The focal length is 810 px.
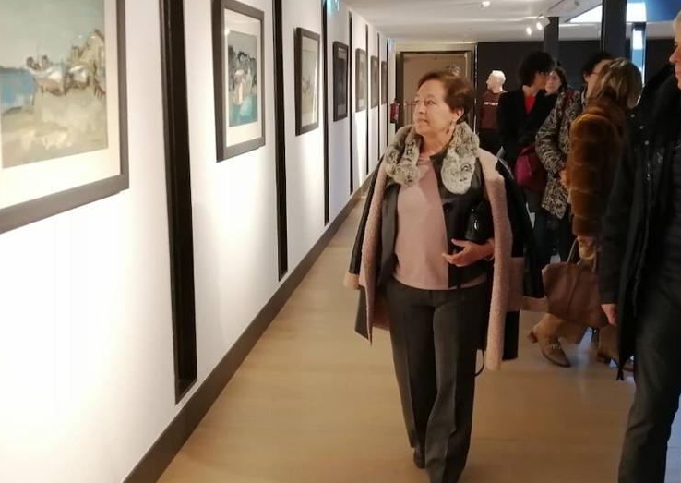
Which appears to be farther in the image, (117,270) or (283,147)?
(283,147)

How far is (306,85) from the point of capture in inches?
234

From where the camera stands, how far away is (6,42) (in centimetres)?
189

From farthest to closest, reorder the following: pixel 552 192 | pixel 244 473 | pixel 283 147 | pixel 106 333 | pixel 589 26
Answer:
pixel 589 26
pixel 283 147
pixel 552 192
pixel 244 473
pixel 106 333

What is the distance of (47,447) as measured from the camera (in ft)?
7.43

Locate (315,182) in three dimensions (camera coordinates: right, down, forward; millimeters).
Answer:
(-212, -494, 6710)

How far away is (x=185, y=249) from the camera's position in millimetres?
3491

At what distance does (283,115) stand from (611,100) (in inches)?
95.3

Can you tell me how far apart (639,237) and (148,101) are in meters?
1.72

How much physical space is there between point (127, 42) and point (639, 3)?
826 centimetres

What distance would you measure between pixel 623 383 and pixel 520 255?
5.34 feet

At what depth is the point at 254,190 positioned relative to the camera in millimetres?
4599

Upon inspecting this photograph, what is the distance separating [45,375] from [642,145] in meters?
1.79

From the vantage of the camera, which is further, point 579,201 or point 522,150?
point 522,150

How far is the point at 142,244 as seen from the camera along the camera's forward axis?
2929 mm

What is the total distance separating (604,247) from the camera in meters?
2.43

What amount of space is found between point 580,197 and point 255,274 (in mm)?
2059

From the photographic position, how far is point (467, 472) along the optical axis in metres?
3.19

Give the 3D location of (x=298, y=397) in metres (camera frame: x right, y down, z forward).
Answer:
(-0.20, 0.75, 3.92)

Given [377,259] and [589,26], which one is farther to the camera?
[589,26]

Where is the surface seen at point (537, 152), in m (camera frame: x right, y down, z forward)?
(1.08, -0.49, 4.44)

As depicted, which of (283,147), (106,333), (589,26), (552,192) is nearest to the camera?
(106,333)

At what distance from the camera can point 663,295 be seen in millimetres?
2305
